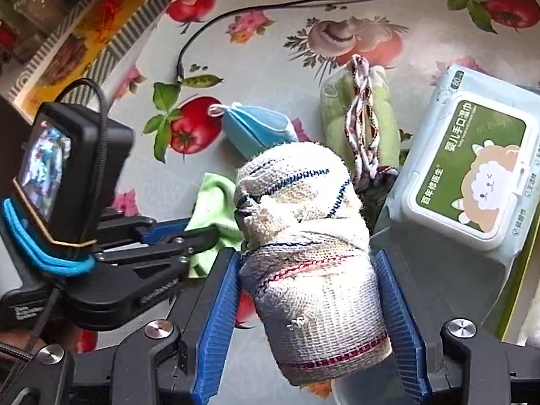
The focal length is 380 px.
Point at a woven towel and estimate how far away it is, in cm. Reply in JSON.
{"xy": [308, 274], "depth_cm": 10.4}
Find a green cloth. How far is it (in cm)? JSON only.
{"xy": [213, 201], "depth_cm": 30.4}
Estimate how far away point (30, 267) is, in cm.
14.3
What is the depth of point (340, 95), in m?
0.296
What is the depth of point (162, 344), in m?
0.073
